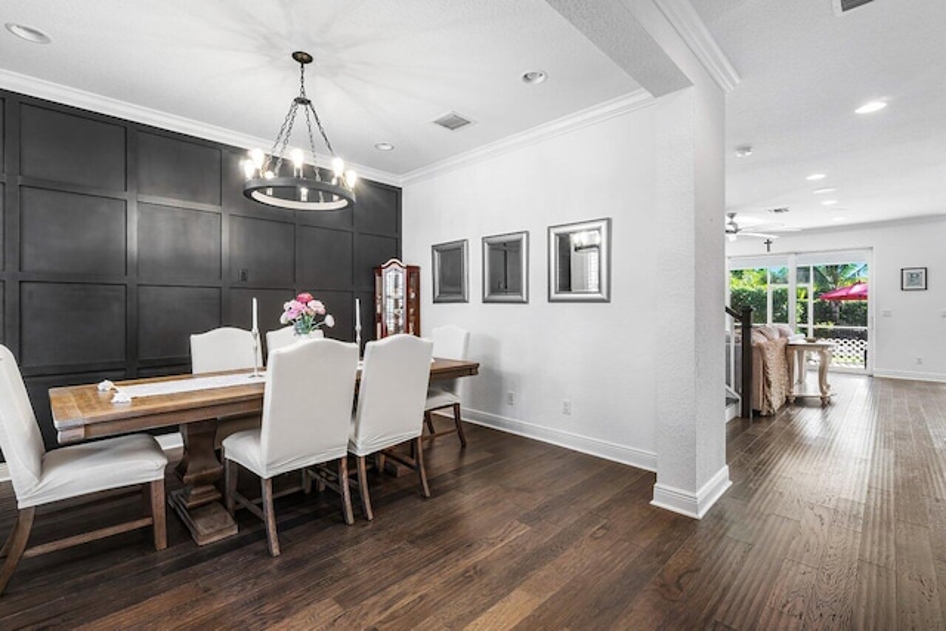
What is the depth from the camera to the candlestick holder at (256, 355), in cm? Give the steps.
Edges: (256, 326), (257, 377)
Real size across the view ≈ 32.6 cm
Size in the image = √((257 − 256)² + (377 − 326)²) = 51 px
Focal length ≈ 430 px
Depth = focal length × real size ÷ size in the image = 430 × 32.6 ÷ 51 = 274.9 cm
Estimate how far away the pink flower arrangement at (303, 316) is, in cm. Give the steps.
Edges: (279, 318), (334, 319)
Real size across the view ≈ 36.5 cm
Size in the image = √((334 − 279)² + (319 − 318)²) = 55 px
Depth = focal length × real size ÷ size in the image = 430 × 36.5 ÷ 55 = 285.4 cm
